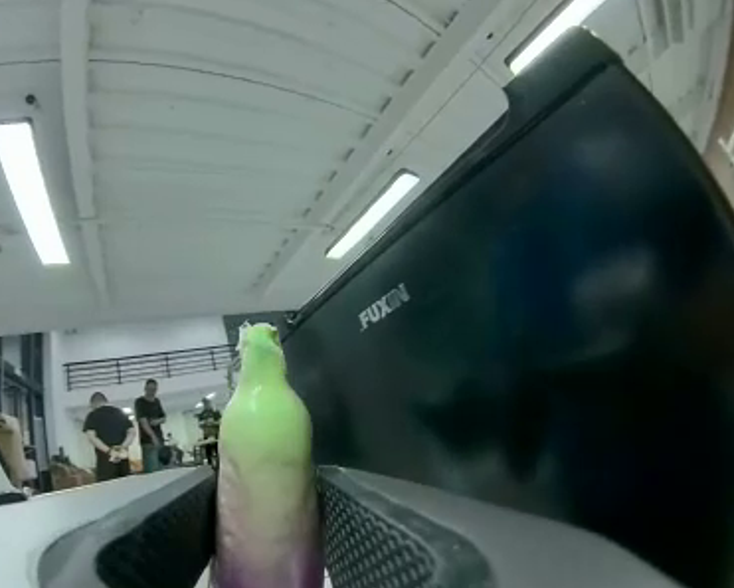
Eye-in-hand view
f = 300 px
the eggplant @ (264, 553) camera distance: 7 cm
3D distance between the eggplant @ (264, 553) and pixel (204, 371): 565 cm
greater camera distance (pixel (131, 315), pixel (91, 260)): pixel (131, 315)
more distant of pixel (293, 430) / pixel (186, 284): pixel (186, 284)
